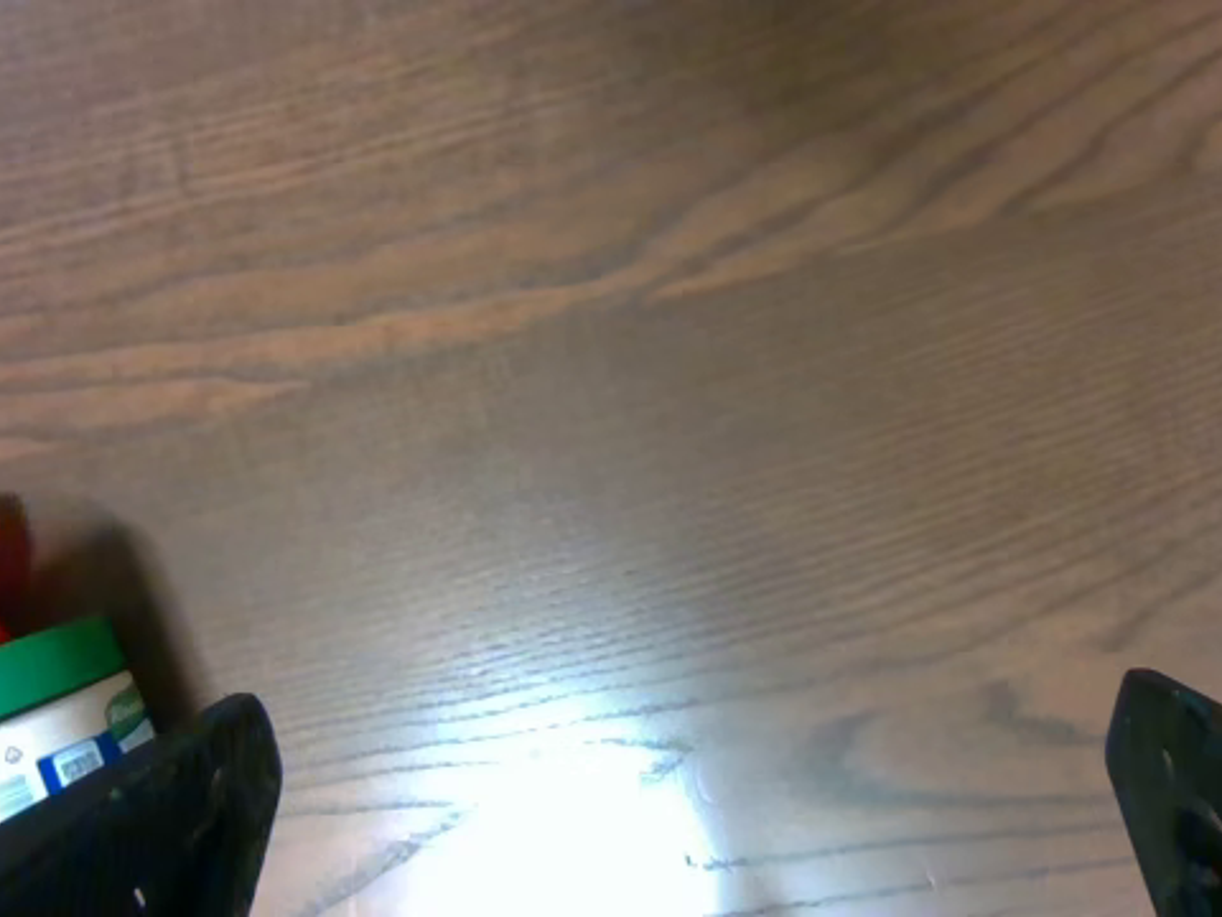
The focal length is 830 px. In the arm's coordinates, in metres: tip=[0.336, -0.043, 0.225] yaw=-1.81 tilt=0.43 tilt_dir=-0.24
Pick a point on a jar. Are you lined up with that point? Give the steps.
Jar: at (16, 717)
Going straight down, the gripper lands at: (678, 545)
Gap right in the picture: about -0.221 m
Gap up in the picture: about -0.053 m
Picture right, in the arm's axes = (cos(yaw), sin(yaw)) = (cos(-1.81), sin(-1.81)) = (-0.237, -0.972)
Picture up, in the arm's axes = (-sin(yaw), cos(yaw)) = (0.972, -0.237)
Move = gap right * picture right + gap up * picture up = -0.221 * (-0.237, -0.972) + (-0.053) * (0.972, -0.237) = (0.001, 0.227) m
Target = tip + move = (0.336, -0.043) + (0.001, 0.227) = (0.337, 0.184) m
Length of the move = sqrt(0.001^2 + 0.227^2) = 0.227 m
Lined up (within 0.02 m)? 0.227 >= 0.02, so no
